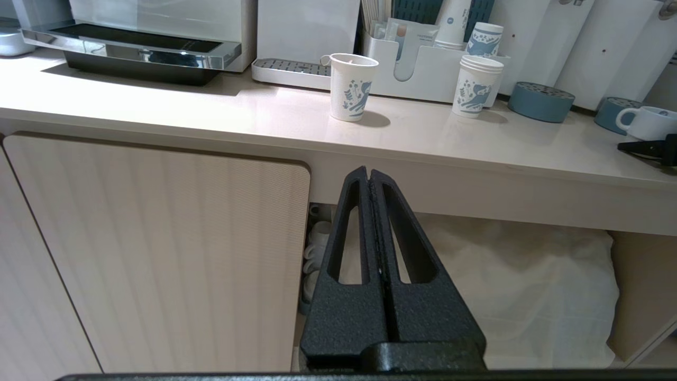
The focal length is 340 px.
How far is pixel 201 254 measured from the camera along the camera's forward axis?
56.9 cm

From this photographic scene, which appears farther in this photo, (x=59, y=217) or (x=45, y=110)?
(x=59, y=217)

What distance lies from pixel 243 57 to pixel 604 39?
758mm

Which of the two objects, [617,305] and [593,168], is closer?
[593,168]

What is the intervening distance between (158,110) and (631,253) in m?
1.069

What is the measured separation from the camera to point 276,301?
63.8 cm

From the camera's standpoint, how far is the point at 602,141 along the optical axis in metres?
0.658

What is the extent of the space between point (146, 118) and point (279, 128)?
17.7cm

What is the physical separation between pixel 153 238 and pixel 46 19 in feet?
1.482

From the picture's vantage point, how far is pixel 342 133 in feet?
1.683

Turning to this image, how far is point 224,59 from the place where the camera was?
55.6 cm

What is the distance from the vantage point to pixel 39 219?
1.718 feet

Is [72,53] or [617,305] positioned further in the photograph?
[617,305]

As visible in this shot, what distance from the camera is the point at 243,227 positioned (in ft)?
1.774

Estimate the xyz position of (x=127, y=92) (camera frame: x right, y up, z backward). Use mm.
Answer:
(-328, 153, -531)

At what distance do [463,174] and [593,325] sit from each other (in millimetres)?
640

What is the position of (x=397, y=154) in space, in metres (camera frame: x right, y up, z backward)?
(0.081, 0.054, -0.491)

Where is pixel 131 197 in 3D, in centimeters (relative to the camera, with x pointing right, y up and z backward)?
(-30.5, -0.8, -50.4)

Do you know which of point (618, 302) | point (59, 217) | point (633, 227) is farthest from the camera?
point (618, 302)

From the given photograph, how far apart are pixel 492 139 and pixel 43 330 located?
0.913 m

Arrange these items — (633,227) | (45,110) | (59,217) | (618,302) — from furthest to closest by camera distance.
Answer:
(618,302) > (633,227) > (59,217) > (45,110)

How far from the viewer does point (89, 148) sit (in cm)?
46.1

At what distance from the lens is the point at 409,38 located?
63.3 centimetres
